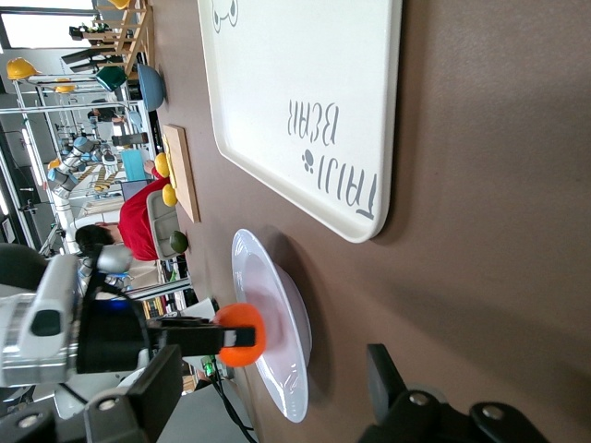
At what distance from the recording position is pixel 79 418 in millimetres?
109

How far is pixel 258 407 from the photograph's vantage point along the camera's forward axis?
739 millimetres

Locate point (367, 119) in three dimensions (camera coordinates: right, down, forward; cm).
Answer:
(4.2, -6.1, 21.2)

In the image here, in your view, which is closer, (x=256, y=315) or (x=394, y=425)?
(x=394, y=425)

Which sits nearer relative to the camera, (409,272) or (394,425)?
(394,425)

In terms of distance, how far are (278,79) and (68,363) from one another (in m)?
0.321

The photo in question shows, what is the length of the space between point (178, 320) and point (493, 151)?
36.2 centimetres

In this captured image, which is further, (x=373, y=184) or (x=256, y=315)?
(x=256, y=315)

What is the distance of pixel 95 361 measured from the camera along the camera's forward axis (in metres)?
0.339

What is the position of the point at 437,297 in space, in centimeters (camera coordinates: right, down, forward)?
(7.6, 4.1, 19.3)

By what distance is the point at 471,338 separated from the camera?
0.582ft

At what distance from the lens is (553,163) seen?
126 mm

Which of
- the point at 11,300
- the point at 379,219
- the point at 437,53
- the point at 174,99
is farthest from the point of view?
the point at 174,99

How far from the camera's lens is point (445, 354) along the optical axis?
0.645 ft

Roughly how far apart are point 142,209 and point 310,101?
193.6cm

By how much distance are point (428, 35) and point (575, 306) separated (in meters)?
0.128

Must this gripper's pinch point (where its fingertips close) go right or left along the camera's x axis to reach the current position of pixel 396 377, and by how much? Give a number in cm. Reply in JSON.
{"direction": "right", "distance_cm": 4.4}

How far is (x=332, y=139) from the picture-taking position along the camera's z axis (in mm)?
252

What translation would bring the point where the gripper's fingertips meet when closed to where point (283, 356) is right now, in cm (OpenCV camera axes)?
(-0.7, 10.0, 26.1)

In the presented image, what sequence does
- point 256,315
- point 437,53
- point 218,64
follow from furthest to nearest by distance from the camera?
1. point 218,64
2. point 256,315
3. point 437,53

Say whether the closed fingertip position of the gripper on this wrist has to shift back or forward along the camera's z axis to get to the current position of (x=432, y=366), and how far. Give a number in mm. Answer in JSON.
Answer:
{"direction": "forward", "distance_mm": 45}

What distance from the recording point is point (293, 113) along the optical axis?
0.301 m

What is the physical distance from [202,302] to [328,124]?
0.823m

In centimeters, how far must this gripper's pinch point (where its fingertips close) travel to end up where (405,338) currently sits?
10.2

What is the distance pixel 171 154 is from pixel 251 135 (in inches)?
29.97

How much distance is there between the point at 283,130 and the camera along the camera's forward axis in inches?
12.81

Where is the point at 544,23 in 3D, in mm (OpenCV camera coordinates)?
(83, -67, 120)
